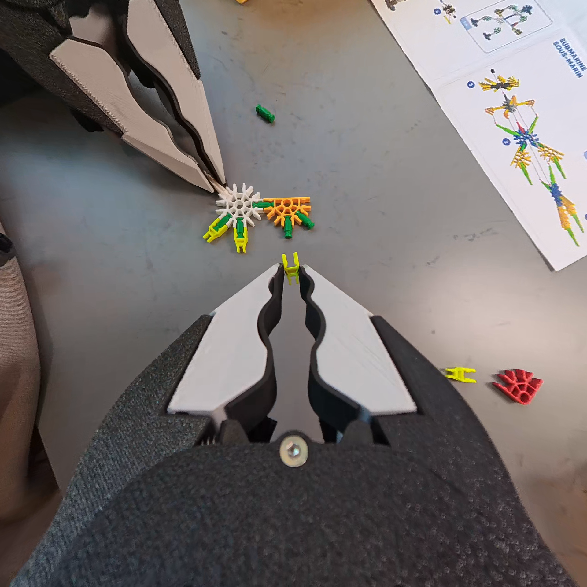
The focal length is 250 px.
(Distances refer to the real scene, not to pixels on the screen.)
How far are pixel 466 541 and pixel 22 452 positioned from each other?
9.69 inches

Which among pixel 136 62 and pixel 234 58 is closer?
pixel 136 62

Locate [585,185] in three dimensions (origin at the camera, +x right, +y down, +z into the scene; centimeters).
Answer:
(24.5, -9.0, 20.7)

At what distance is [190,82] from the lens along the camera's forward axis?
0.16 meters

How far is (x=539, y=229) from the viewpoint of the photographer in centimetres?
20.1

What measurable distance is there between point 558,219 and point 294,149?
22.6 centimetres

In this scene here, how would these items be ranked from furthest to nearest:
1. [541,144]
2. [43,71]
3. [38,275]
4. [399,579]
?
[541,144] > [38,275] > [43,71] > [399,579]

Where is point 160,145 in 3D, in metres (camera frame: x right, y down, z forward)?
(-0.088, -0.098, 0.164)

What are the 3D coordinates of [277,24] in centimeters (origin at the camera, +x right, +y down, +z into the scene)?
(-1.5, -25.2, 23.0)

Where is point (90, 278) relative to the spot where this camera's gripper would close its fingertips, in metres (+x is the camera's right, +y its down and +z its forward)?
(-0.157, 0.003, 0.038)

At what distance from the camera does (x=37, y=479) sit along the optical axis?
169mm

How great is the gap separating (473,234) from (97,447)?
25.3 cm

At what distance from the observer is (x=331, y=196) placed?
0.20m

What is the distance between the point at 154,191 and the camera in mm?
203

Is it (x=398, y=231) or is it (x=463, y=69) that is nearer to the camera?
(x=398, y=231)

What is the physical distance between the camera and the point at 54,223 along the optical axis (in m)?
0.20

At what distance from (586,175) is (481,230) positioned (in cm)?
10.7

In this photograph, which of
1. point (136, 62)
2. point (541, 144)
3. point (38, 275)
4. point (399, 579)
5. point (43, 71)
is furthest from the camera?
point (541, 144)

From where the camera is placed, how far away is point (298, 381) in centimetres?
18.1

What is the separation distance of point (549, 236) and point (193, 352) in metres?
0.28

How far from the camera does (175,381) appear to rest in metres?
0.07

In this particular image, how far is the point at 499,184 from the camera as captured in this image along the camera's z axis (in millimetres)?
207

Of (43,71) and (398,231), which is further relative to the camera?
(398,231)

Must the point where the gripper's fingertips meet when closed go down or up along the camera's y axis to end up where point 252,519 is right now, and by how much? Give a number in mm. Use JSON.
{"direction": "down", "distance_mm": 54}

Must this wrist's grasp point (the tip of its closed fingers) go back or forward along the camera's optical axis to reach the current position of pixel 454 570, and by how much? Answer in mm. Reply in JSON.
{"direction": "back", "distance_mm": 115}

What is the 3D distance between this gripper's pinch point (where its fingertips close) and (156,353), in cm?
12.2

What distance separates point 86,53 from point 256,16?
181 millimetres
